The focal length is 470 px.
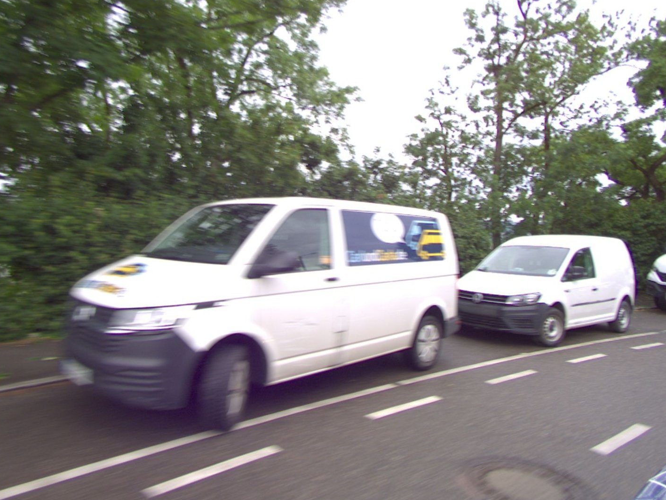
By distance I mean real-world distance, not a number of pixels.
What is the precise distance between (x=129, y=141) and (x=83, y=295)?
14.0 feet

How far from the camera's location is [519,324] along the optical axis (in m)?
7.58

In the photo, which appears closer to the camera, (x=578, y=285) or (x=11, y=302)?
(x=11, y=302)

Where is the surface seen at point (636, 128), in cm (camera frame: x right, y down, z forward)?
(1135, -441, 1877)

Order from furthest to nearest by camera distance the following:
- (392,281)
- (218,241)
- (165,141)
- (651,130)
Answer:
(651,130)
(165,141)
(392,281)
(218,241)

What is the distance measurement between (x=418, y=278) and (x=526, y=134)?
1511cm

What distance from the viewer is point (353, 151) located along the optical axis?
1262cm

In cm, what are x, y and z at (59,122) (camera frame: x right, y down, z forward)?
(-421, -189, 684)

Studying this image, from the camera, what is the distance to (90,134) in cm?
784

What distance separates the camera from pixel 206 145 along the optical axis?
9.60 metres

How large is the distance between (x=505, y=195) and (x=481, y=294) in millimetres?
10226

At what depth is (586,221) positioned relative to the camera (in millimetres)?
17905

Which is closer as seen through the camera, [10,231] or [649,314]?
[10,231]

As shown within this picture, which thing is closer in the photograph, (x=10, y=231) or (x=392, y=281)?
(x=392, y=281)

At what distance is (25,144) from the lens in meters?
7.06

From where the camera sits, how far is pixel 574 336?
8.48m

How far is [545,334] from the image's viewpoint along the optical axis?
767 centimetres

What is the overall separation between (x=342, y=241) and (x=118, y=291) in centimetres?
219

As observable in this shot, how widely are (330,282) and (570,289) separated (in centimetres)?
524

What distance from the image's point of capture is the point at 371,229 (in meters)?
5.11

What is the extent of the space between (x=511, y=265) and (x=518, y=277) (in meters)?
1.97

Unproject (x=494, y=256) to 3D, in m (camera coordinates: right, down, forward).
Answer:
(3.10, 0.13, 9.41)

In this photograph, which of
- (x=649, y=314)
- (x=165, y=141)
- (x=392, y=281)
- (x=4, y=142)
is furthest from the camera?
(x=649, y=314)
